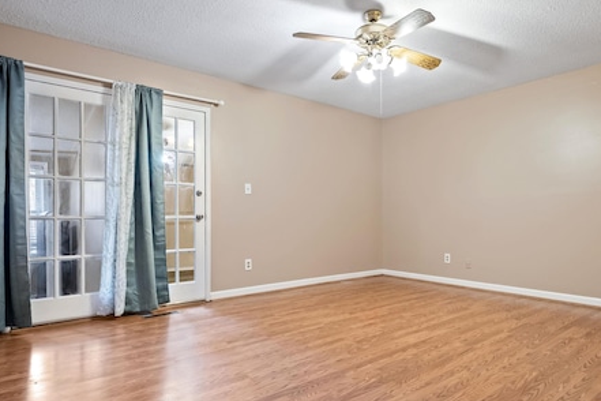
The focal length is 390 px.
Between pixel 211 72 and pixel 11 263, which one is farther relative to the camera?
pixel 211 72

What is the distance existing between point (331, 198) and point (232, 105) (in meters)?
1.72

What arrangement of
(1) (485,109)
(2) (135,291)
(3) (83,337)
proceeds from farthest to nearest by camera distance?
(1) (485,109)
(2) (135,291)
(3) (83,337)

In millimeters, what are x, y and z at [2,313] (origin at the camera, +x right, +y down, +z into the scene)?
(-2140, 833, 3128)

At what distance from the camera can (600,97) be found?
348 centimetres

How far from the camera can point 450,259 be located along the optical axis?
481 centimetres

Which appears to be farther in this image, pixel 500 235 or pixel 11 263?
pixel 500 235

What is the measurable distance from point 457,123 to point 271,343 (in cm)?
359

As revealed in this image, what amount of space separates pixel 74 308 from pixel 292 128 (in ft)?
9.59

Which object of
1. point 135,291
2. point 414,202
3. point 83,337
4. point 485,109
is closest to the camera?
point 83,337

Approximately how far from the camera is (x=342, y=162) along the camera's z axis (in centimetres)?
543

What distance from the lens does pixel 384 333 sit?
284 centimetres

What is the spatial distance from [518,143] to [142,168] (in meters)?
3.86

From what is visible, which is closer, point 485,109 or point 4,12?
point 4,12

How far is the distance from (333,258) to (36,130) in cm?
337

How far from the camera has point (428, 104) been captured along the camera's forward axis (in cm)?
504

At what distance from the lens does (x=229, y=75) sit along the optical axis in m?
4.34

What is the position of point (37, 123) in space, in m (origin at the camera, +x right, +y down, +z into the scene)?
(-2.09, -0.61, 3.55)

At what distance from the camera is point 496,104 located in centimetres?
437

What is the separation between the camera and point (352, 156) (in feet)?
18.1

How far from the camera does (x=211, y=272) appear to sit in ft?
14.0

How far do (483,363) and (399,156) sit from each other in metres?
3.80

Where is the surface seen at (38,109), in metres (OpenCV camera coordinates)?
(-2.09, -0.72, 3.56)
